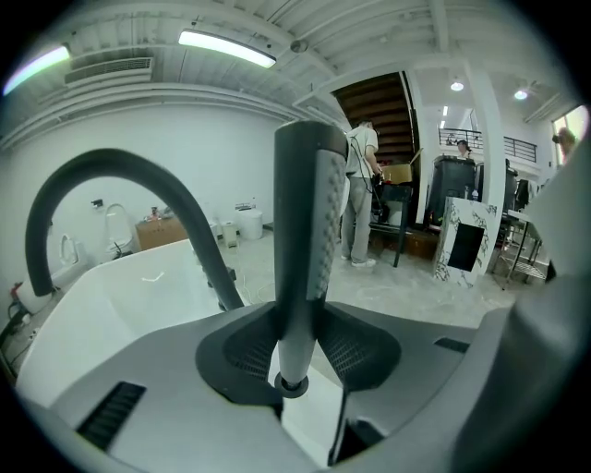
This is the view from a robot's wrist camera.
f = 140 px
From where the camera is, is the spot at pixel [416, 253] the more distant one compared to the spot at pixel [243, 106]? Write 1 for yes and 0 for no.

0

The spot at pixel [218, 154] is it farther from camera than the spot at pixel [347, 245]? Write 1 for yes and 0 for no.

1

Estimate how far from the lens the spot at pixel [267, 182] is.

Approximately 14.4 ft.

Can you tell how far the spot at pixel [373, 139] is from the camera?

Approximately 5.1 ft.

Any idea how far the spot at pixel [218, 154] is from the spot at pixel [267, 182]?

Approximately 5.7 ft.

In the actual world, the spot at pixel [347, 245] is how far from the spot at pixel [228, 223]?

Approximately 8.1 ft.

